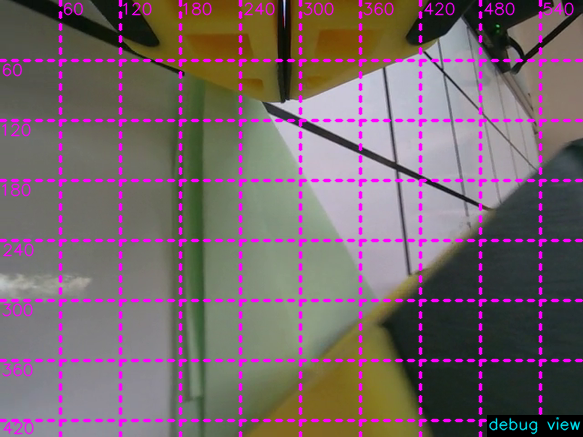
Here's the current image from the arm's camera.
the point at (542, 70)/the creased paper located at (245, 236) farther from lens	The point at (542, 70)
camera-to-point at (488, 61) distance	42.1 cm
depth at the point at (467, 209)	25.3 cm
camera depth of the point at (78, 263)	6.9 cm
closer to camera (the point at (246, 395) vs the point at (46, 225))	The point at (46, 225)
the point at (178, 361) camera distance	8.0 cm
